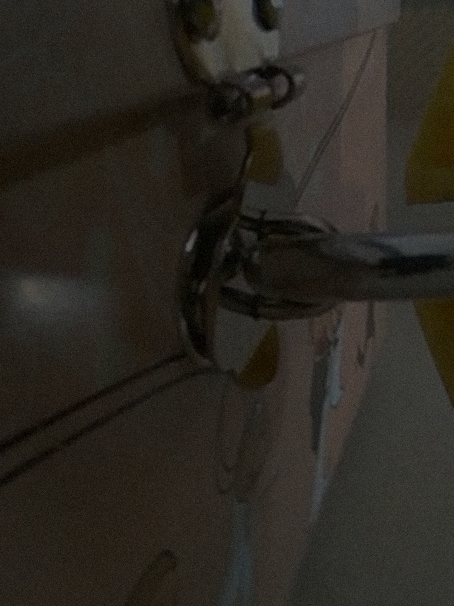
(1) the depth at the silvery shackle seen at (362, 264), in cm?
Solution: 5.9
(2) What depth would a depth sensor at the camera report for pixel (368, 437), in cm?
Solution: 16.4
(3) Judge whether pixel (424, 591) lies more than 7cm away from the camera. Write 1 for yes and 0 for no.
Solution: 1
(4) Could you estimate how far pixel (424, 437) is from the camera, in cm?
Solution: 16.4
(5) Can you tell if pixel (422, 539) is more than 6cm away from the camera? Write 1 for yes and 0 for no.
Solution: 1
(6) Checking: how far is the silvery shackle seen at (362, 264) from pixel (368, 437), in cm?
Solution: 11.2
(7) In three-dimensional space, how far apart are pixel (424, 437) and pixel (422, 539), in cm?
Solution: 3.2
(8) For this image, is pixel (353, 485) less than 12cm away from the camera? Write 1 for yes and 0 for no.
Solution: 0
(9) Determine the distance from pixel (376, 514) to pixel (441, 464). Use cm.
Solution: 2.2
